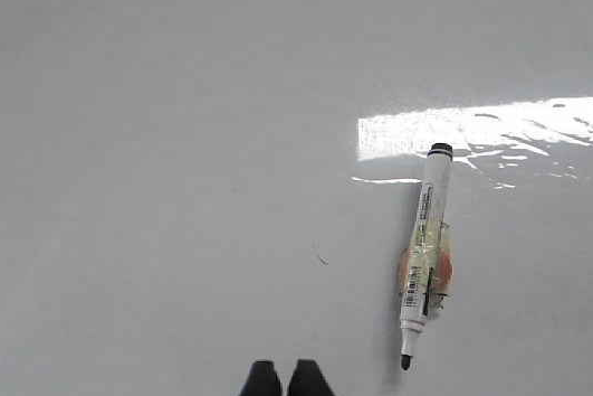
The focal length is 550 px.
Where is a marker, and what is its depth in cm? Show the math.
Pixel: (423, 246)
Edges: (401, 358), (442, 144)
Size in the image = √((442 - 401)² + (358 - 144)²) = 218 px
Physical size ≈ 13.2 cm
Distance = focal length · physical size / size in the image = 550 · 13.2 / 218 = 33.3 cm
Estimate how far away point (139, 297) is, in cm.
34.7
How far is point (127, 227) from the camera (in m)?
0.364
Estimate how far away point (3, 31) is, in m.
0.425
